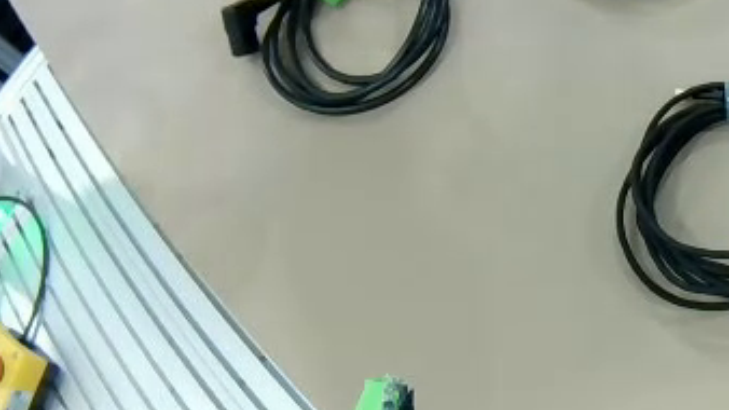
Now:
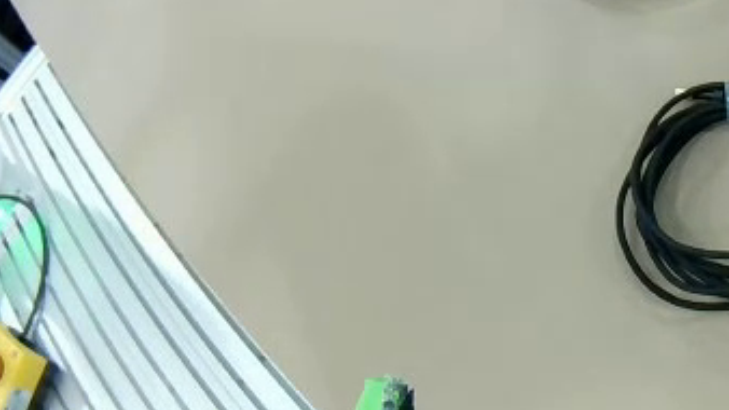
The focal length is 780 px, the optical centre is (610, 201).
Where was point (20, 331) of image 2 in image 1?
[21, 332]
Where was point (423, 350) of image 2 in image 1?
[424, 350]
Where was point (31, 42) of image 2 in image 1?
[30, 43]
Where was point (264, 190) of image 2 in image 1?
[264, 191]
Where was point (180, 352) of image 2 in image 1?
[180, 353]
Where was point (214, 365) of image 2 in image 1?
[215, 366]
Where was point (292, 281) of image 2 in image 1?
[292, 282]
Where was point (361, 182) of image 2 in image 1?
[361, 182]
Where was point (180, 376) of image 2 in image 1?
[180, 377]
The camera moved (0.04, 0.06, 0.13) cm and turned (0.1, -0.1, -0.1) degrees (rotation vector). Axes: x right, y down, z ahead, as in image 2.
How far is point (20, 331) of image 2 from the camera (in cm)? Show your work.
In image 1: (21, 332)
Lens distortion: too large to triangulate
Depth ~ 67.7 cm
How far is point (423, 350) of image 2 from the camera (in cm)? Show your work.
In image 1: (424, 350)
Lens distortion: small
With the camera's turn undone = (424, 350) rotated by (-0.1, 0.1, 0.1) degrees = (425, 351)
Disparity in x = 425 - 423 = 2 px, too small to triangulate
Depth ~ 44.2 cm
